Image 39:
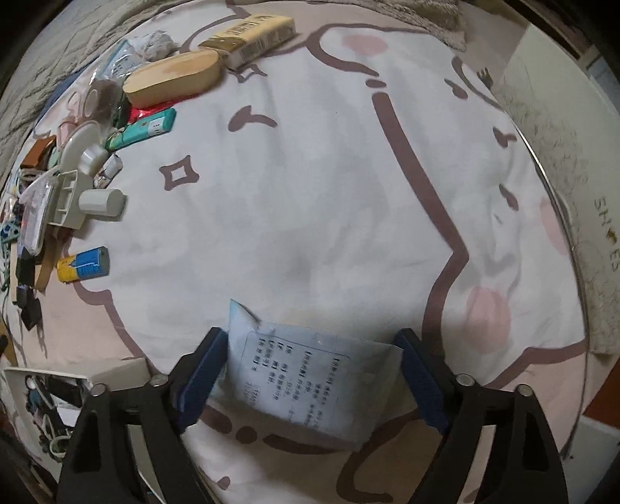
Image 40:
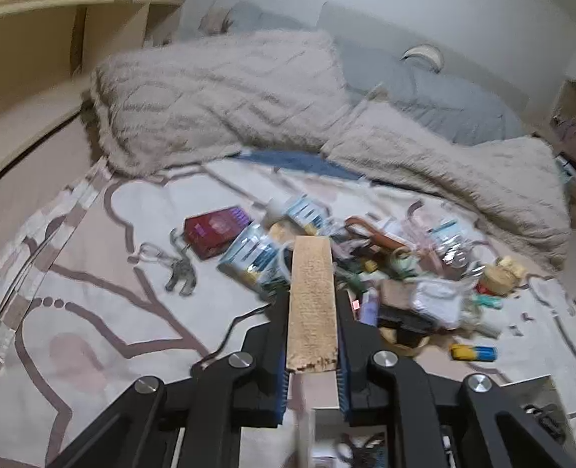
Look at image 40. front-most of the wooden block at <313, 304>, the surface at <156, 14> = The wooden block at <313, 304>.
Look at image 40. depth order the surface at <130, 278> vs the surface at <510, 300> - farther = The surface at <510, 300>.
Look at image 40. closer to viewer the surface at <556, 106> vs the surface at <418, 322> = The surface at <418, 322>.
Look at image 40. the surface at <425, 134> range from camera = 29 in.
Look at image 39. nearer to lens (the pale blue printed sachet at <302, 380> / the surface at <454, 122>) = The pale blue printed sachet at <302, 380>.
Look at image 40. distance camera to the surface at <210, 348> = 11 in.
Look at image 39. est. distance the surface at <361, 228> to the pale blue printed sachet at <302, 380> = 3 in.
